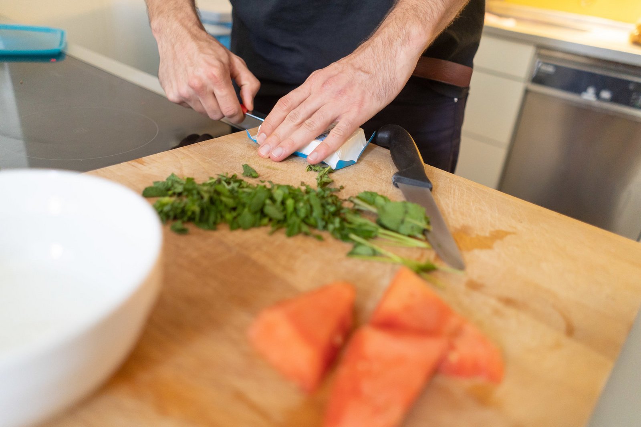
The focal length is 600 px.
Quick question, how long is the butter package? 0.17 m.
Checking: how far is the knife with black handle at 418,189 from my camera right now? 0.80 m.
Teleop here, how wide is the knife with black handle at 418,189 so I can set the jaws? 0.04 m.
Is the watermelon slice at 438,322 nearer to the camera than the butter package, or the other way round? The watermelon slice.
